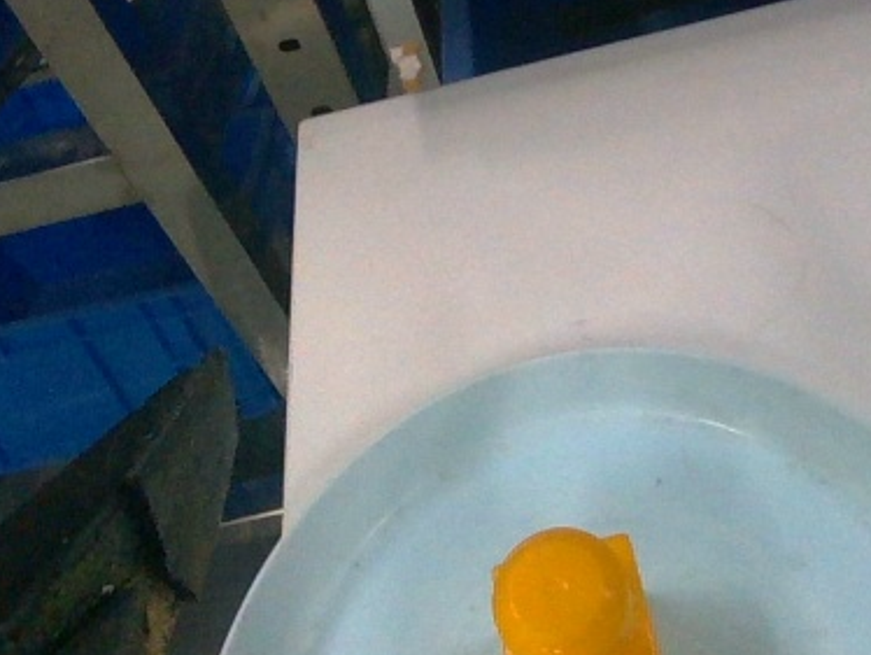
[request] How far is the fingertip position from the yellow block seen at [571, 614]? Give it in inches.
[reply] 3.4 inches
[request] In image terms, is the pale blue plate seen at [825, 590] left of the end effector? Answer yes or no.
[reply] no
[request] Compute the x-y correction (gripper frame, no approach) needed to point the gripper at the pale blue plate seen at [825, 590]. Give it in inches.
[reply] 2.4 inches right, 4.8 inches down
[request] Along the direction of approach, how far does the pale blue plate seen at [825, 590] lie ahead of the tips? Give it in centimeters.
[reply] 6.5 centimeters
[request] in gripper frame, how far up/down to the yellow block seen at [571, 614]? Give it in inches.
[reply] 3.2 inches down
